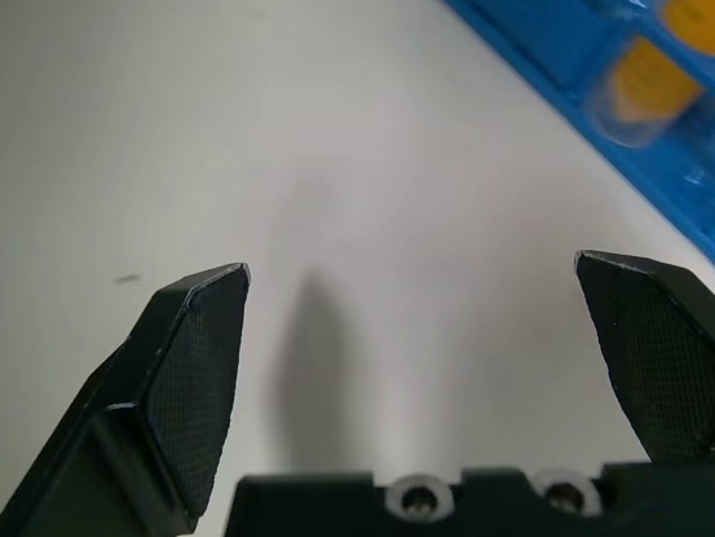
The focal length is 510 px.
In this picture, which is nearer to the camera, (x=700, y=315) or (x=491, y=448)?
(x=700, y=315)

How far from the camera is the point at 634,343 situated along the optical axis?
3.23 inches

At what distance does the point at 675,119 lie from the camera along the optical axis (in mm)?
164

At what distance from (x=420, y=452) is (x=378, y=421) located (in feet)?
0.042

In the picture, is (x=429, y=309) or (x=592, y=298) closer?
(x=592, y=298)

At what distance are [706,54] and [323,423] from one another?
15.4cm

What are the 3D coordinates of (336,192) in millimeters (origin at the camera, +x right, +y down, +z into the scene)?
(-6, -23, 158)

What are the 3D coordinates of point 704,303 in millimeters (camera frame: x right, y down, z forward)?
(49, 5, 70)

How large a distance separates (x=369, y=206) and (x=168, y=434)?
0.342ft

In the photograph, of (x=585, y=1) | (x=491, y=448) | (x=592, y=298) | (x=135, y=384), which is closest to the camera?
(x=135, y=384)

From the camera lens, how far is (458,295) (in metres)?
0.147

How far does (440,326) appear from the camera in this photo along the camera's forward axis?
0.143 meters

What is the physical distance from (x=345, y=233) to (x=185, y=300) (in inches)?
3.17

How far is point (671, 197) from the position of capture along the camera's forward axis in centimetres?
17.4

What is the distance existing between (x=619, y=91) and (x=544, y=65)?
0.095 ft

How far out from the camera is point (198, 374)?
7.5 cm

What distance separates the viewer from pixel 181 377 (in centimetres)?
7.0

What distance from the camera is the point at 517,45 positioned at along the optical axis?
0.627 feet

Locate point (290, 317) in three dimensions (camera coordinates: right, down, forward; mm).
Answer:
(-18, 13, 137)

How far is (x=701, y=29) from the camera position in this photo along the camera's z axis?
148 millimetres

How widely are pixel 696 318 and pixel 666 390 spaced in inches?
0.51

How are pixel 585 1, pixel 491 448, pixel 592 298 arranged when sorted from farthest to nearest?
pixel 585 1 → pixel 491 448 → pixel 592 298
